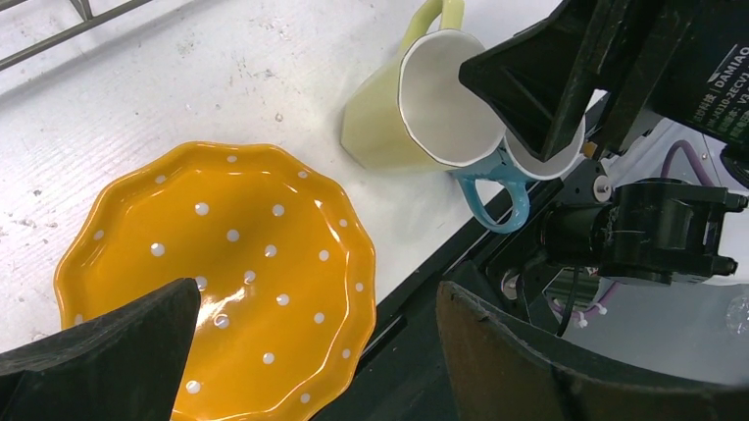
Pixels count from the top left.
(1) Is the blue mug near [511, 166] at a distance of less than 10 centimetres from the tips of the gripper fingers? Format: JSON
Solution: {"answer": false}
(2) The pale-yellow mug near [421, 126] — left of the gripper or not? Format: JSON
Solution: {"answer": false}
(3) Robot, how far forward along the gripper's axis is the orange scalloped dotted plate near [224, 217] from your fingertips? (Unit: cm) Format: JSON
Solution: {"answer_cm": 9.9}
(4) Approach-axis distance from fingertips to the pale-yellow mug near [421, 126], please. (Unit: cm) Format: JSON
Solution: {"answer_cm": 14.0}
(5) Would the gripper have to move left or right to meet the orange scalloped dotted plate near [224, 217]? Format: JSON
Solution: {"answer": "left"}
